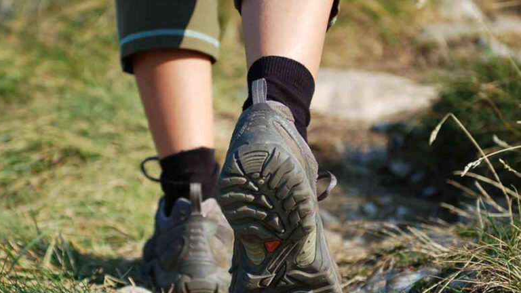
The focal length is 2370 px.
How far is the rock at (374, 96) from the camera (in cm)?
409.7
